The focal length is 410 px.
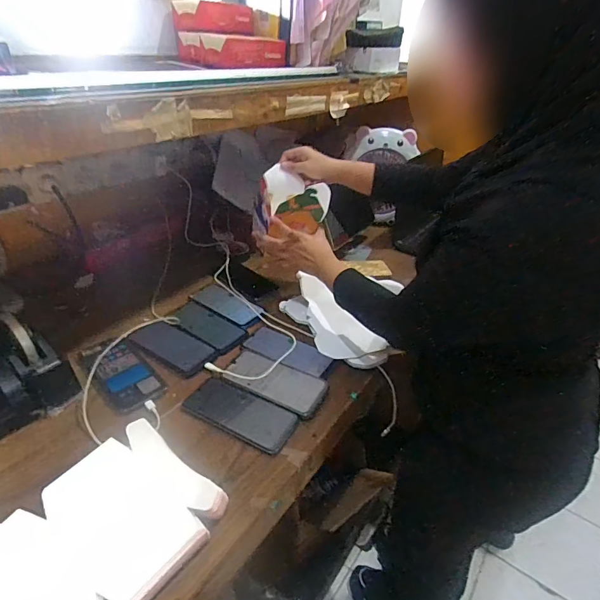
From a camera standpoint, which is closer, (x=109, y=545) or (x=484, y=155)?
(x=109, y=545)

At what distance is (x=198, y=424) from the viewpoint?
0.590 m

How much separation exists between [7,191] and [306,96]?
1.969ft

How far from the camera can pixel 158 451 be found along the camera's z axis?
0.520 metres

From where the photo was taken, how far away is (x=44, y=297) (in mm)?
809

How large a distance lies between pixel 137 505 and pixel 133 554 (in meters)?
0.052

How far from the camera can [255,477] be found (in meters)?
0.523

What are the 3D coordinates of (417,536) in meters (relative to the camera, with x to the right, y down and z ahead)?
(0.311, 0.628, 1.087)

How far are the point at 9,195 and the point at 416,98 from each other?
979 mm

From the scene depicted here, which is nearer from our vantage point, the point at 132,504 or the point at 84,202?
the point at 132,504

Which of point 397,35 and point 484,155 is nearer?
point 484,155

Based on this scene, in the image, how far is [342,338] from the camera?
0.759 m

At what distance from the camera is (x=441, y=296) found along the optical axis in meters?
0.915

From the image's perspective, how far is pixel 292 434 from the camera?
1.928 feet

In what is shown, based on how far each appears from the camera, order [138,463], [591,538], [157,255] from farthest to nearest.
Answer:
[591,538], [157,255], [138,463]

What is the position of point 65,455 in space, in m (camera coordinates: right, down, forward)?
(-0.304, 0.201, 0.529)

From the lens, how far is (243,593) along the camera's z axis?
0.791 meters

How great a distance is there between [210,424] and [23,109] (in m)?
0.449

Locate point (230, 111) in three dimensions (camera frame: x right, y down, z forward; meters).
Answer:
(-0.115, -0.313, 0.680)

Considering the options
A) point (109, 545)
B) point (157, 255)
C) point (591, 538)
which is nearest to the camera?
point (109, 545)

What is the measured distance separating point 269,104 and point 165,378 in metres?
0.506

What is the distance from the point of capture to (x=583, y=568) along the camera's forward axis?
3.809 feet

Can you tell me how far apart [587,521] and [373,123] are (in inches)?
52.01
